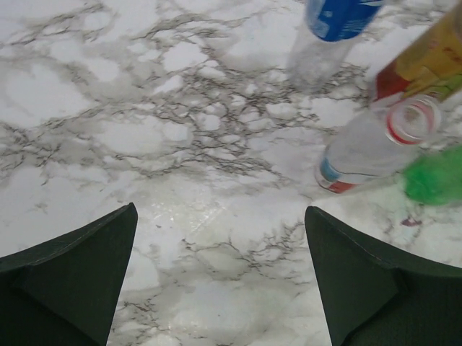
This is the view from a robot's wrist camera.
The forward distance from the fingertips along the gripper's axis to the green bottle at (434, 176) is 0.123 metres.
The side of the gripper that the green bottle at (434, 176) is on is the right.
